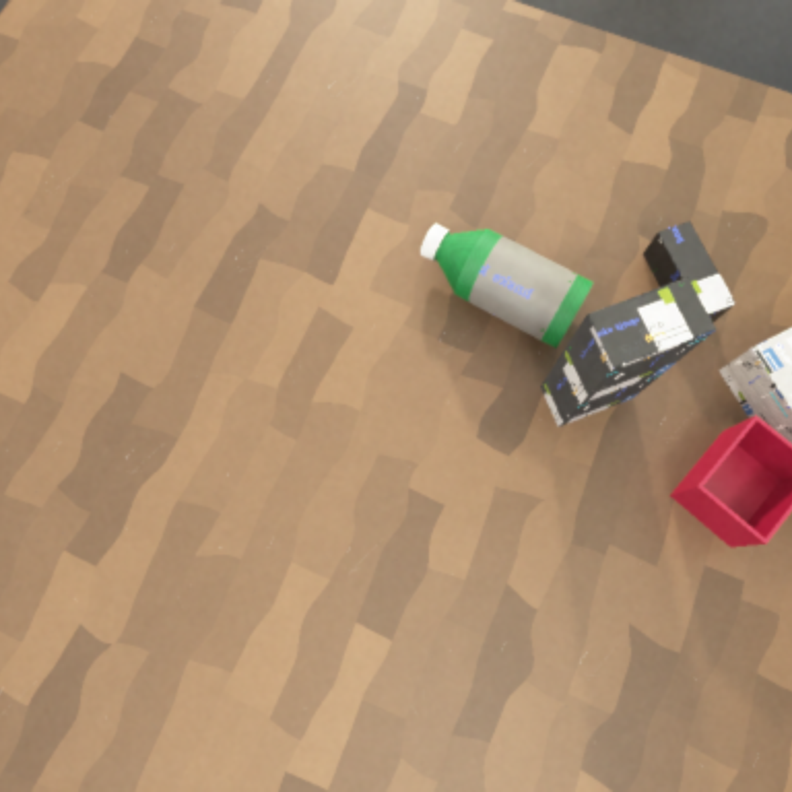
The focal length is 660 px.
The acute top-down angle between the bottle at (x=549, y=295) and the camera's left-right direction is 31°.
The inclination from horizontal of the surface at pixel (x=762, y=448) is 89°.
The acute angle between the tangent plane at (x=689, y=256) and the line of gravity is 90°.
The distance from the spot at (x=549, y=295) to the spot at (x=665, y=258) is 4.9 inches.
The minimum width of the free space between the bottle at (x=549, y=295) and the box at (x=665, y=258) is 2.9 inches.
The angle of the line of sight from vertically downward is 15°.
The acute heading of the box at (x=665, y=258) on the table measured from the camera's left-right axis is 70°.
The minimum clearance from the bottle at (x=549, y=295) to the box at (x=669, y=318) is 0.8 inches.
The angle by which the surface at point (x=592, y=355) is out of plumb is 0°.
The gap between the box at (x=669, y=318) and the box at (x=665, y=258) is 2.7 inches.
